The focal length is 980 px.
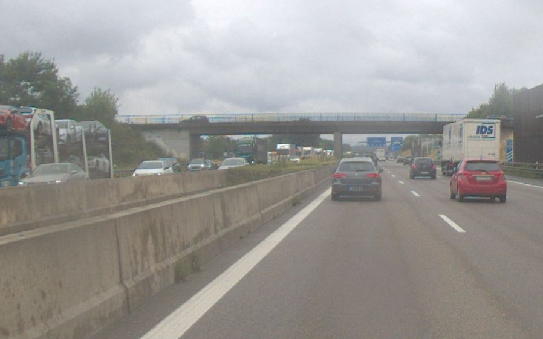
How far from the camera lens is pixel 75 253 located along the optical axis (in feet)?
26.6

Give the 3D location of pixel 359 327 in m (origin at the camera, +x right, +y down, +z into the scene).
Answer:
(0.78, 1.33, 8.62)

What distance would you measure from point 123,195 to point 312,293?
15174mm

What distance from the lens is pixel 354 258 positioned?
47.6ft

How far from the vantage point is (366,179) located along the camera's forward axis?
1250 inches

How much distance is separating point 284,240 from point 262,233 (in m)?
1.52

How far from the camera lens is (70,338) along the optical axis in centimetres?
759

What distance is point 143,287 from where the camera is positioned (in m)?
10.00

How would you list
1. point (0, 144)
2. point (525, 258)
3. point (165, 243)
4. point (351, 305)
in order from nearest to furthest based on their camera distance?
1. point (351, 305)
2. point (165, 243)
3. point (525, 258)
4. point (0, 144)

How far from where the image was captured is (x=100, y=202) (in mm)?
23422

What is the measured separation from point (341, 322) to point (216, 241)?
5.97 meters

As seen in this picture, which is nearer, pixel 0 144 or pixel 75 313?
pixel 75 313

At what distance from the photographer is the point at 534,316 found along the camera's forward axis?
910cm

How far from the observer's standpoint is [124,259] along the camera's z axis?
960 cm

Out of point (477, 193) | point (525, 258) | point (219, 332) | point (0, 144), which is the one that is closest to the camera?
point (219, 332)

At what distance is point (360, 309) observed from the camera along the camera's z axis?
9767 mm

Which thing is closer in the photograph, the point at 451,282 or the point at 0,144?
the point at 451,282

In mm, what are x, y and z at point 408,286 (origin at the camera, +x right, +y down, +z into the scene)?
(1592, 1297, 11292)

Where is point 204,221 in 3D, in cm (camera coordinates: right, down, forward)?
(-96, 72, 1436)

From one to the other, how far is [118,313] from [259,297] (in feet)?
6.63

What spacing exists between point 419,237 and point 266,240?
3.03m

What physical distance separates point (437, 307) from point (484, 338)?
5.22 feet

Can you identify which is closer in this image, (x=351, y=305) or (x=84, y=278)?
(x=84, y=278)
